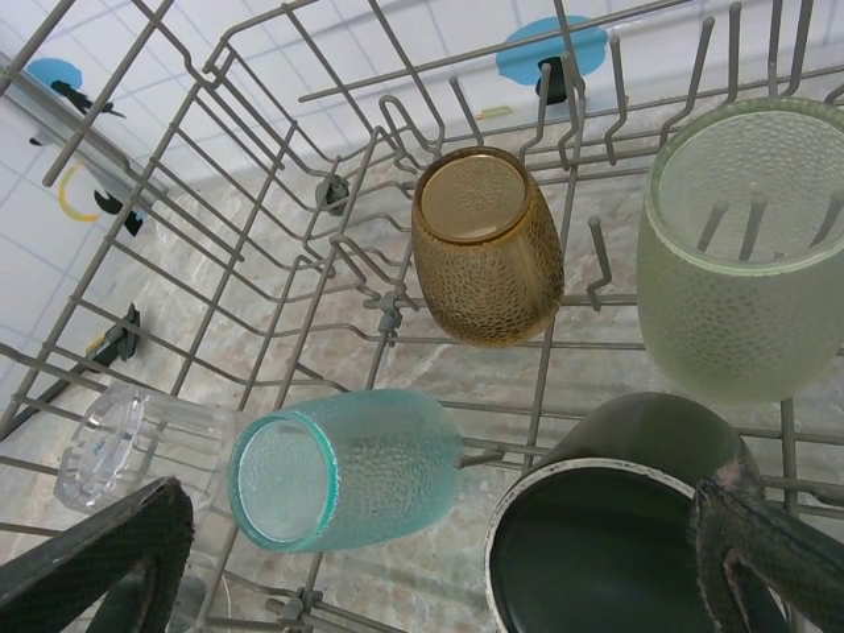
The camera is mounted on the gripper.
Give me the side offset to the amber cup @ (488, 256), measured from the fingertips. (Unit: cm)
right 2.0
How far do the fingertips need to slide left or right to match up with the light blue cup @ (340, 471)? (Unit: cm)
left 3.5
Gripper needs to go left or right to reach the dark mug @ (590, 553)?
right
Going 6 cm along the direction the fingers point: short of the dark mug @ (590, 553) still?
No
How far to go forward till I'm level with the light blue cup @ (340, 471)? (Unit: cm) Leave out the unit.
7.8
